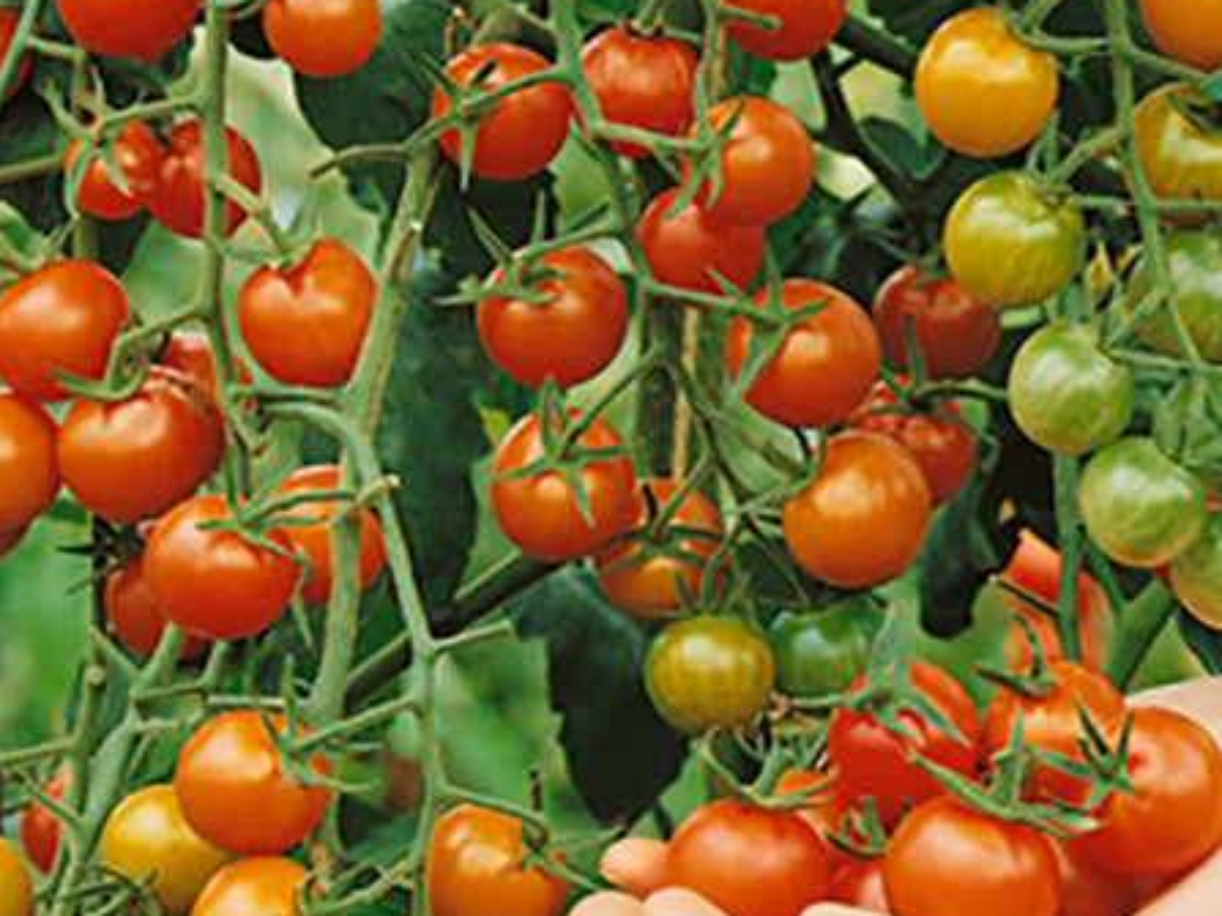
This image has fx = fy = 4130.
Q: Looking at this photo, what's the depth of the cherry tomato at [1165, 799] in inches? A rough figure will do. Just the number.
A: 33
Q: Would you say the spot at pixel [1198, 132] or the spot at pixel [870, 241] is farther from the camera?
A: spot at pixel [870, 241]
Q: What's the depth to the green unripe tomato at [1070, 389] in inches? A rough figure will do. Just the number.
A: 33
